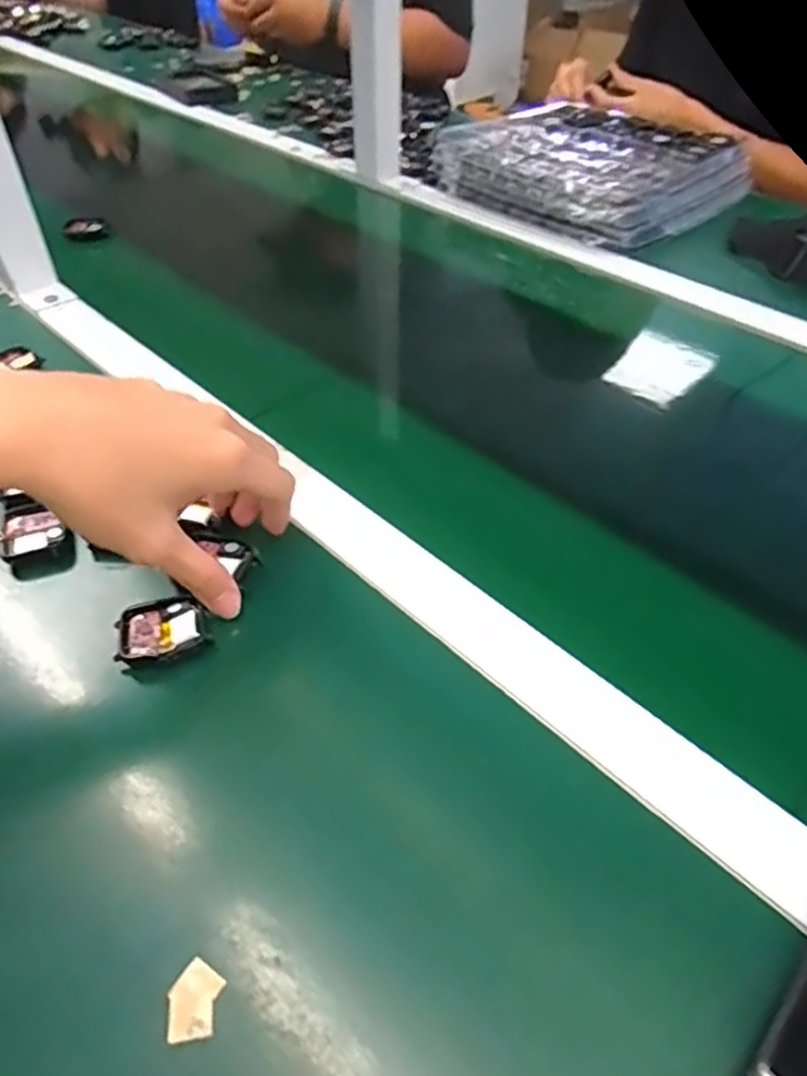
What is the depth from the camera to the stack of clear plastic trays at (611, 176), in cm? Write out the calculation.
Edge pixels: (440, 129), (742, 200)
True size across the line of sight ~ 36.9 cm
Size in pixels = sqrt((742 - 440)**2 + (200 - 129)**2) = 310 px
Focal length ~ 700 px
Distance = focal length * true size / size in pixels = 700 * 36.9 / 310 = 83.3 cm
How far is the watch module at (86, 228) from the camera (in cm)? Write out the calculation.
Edge pixels: (62, 230), (109, 230)
True size across the line of sight ~ 5.2 cm
Size in pixels = 109 - 62 = 47 px
Distance = focal length * true size / size in pixels = 700 * 5.2 / 47 = 77.4 cm
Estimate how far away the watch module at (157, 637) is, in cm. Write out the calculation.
Edge pixels: (114, 657), (210, 634)
True size across the line of sight ~ 5.2 cm
Size in pixels = sqrt((210 - 114)**2 + (657 - 634)**2) = 99 px
Distance = focal length * true size / size in pixels = 700 * 5.2 / 99 = 36.8 cm
